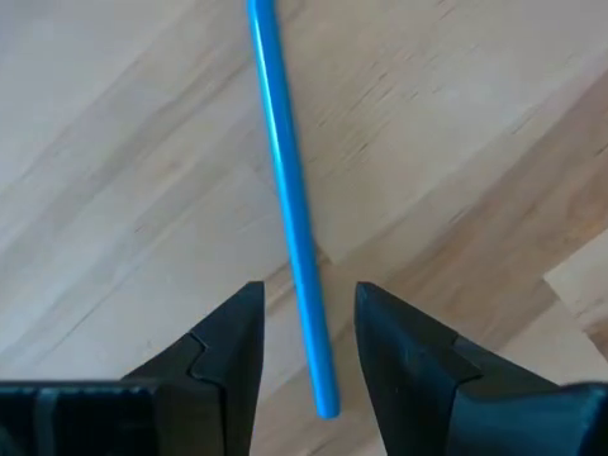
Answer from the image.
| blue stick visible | YES |
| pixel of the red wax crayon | no red wax crayon in view |
